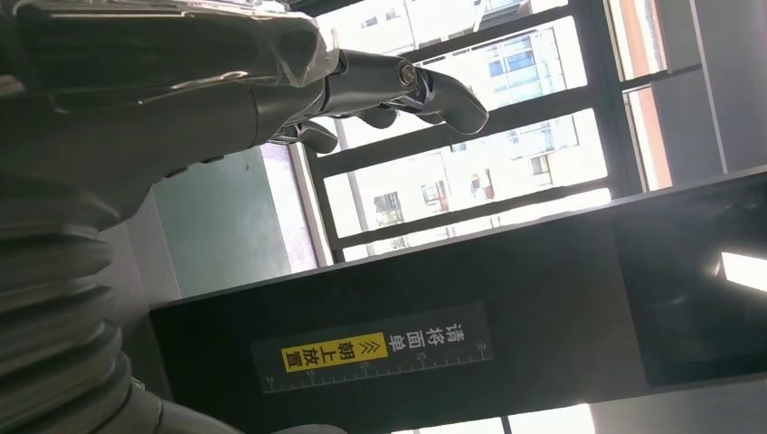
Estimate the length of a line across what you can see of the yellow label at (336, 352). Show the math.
Physical size ~ 9.6 cm
Edge pixels: (283, 361), (385, 344)
Size in pixels = sqrt((385 - 283)**2 + (361 - 344)**2) = 103 px
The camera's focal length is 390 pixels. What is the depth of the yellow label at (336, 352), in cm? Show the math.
Depth = focal length * physical size / size in pixels = 390 * 9.6 / 103 = 36.3 cm
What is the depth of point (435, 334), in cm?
32.6
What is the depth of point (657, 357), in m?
0.299
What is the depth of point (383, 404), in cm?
33.8
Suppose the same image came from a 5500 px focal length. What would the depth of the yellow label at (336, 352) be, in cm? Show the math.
Depth = focal length * physical size / size in pixels = 5500 * 9.6 / 103 = 512.6 cm
